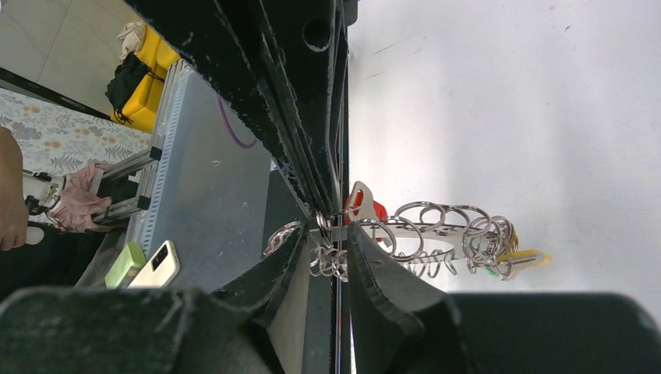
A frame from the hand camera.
In this picture, how far from the camera is the point at column 231, row 115? Answer in a sentence.
Answer:
Along the camera's viewing axis, the point at column 231, row 115 is 0.677 m out.
Looking from the camera, how much further away is the point at column 227, row 72 than the point at column 174, row 296? Answer in a sentence.
Answer:
The extra depth of the point at column 227, row 72 over the point at column 174, row 296 is 0.061 m.
Estimate the camera's range to the point at column 476, row 98. Answer in a sentence.
Answer:
Relative to the camera, the point at column 476, row 98 sits at a depth of 0.387 m.
Can you measure the point at column 231, row 115 to the point at column 476, row 98? Answer in a sentence.
Answer:
Going straight from the point at column 231, row 115 to the point at column 476, row 98 covers 0.471 m.
which is nearer, the point at column 128, row 130 or the point at column 232, row 187
Answer in a sentence.
Answer:
Measured from the camera, the closer of the point at column 128, row 130 and the point at column 232, row 187 is the point at column 232, row 187.
Please tell me the depth of the point at column 602, row 210 as seen from the camera. Answer in a sentence.
Answer:
The distance from the camera to the point at column 602, row 210 is 0.286 m.
